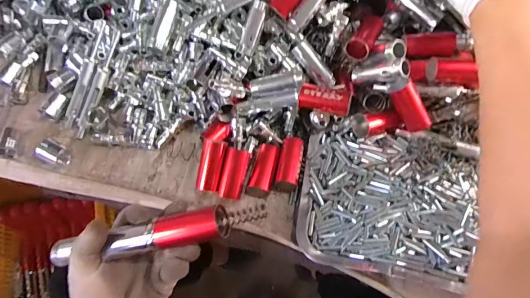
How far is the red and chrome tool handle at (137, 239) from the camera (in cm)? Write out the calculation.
Opposite edges: (49, 256), (225, 217)
Actual size ~ 16.7 cm
Size in the image = sqrt((225 - 49)**2 + (256 - 217)**2) = 180 px
Focal length ~ 360 px
Depth = focal length * actual size / size in the image = 360 * 16.7 / 180 = 33.4 cm
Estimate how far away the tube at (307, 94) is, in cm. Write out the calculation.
Opposite edges: (249, 84), (351, 101)
Actual size ~ 13.0 cm
Size in the image = sqrt((351 - 249)**2 + (101 - 84)**2) = 103 px
Depth = focal length * actual size / size in the image = 360 * 13.0 / 103 = 45.4 cm
